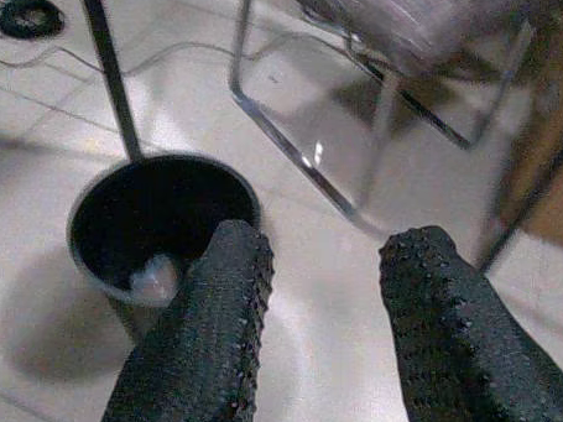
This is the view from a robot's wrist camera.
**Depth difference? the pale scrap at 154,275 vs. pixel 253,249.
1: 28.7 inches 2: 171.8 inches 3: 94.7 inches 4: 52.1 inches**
1

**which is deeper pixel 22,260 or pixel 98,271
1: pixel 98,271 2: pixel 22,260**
2

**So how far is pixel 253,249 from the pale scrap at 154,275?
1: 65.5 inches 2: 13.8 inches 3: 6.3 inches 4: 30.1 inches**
4

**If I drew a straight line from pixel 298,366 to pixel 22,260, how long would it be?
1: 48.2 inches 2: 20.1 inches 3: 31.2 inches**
2

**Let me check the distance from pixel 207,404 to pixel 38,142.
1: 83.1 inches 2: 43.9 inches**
2

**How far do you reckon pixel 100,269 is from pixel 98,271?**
0.4 inches

